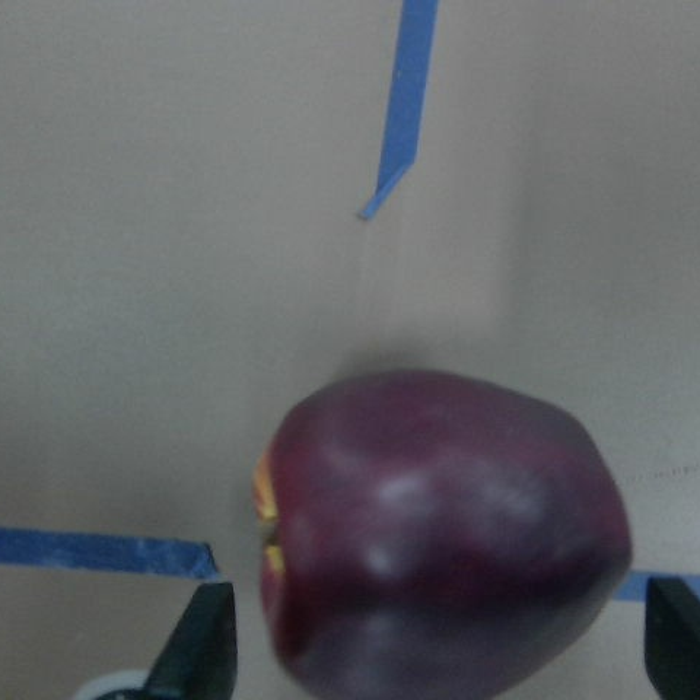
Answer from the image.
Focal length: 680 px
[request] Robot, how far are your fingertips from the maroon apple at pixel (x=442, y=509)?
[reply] 33 mm
